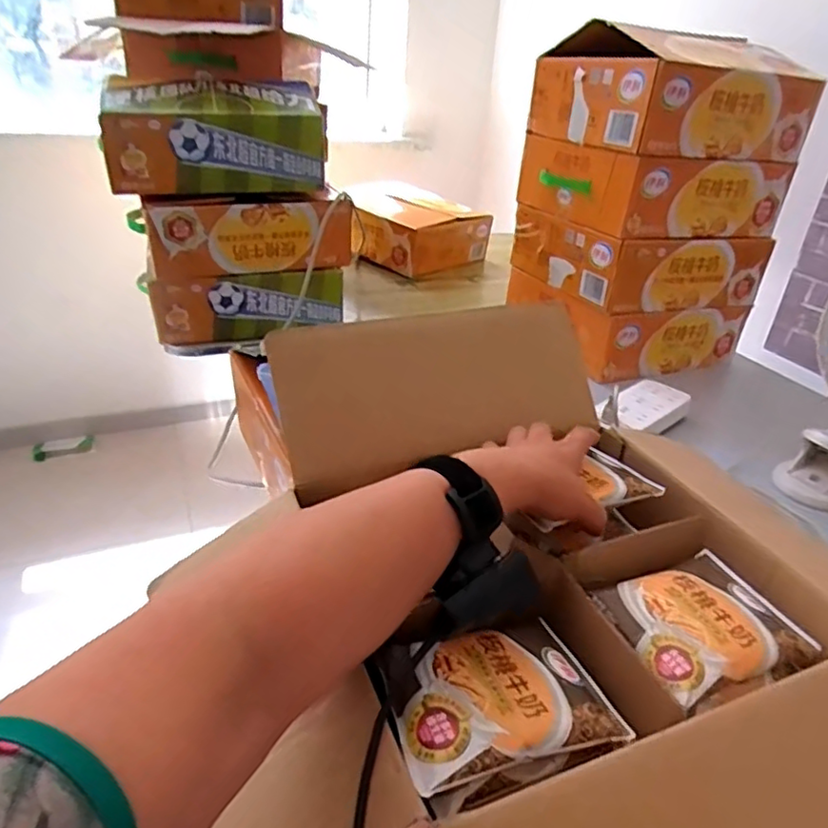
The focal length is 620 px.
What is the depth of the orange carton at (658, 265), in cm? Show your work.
Edge pixels: (511, 252), (760, 284)
Actual span ≈ 41.8 cm
Span in pixels = √((760 − 511)² + (284 − 252)²) = 251 px
Depth = focal length × actual span / span in pixels = 620 × 41.8 / 251 = 103.3 cm
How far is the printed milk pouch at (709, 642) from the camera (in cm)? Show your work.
Edge pixels: (589, 593), (827, 657)
Actual span ≈ 16.9 cm
Span in pixels = √((827 − 589)² + (657 − 593)²) = 246 px
Depth = focal length × actual span / span in pixels = 620 × 16.9 / 246 = 42.6 cm
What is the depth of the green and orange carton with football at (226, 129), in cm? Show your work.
Edge pixels: (100, 134), (326, 146)
Actual span ≈ 34.3 cm
Span in pixels = √((326 − 100)² + (146 − 134)²) = 226 px
Depth = focal length × actual span / span in pixels = 620 × 34.3 / 226 = 94.1 cm
